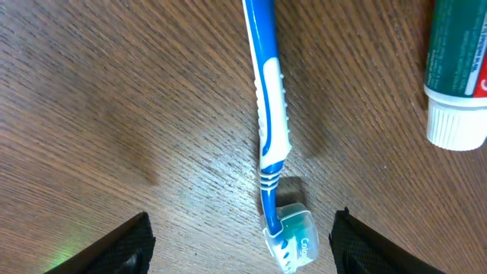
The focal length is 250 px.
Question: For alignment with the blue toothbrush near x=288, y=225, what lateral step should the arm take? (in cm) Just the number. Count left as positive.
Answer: -2.0

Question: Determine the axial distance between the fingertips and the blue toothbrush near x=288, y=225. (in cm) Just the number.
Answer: 1.0

